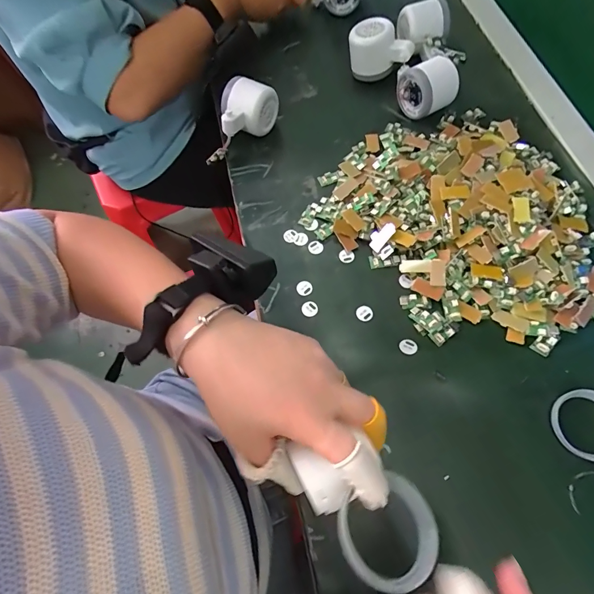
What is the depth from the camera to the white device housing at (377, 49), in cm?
50.5
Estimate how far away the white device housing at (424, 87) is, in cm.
46.4
